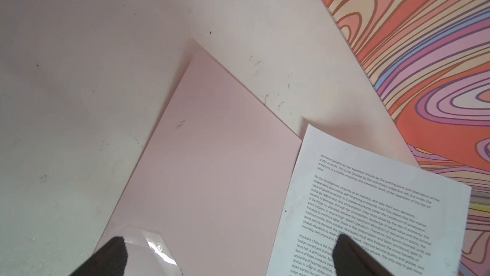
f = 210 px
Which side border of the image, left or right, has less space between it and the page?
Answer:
right
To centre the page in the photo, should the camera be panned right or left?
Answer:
right
